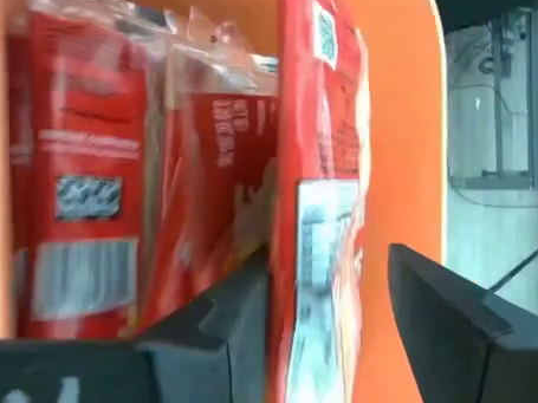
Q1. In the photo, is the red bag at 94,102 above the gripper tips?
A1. yes

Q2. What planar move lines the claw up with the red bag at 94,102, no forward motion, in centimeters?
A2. left: 9.3 cm, then up: 3.6 cm

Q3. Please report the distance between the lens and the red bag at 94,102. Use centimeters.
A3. around 15.1 cm

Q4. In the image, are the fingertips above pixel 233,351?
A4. yes

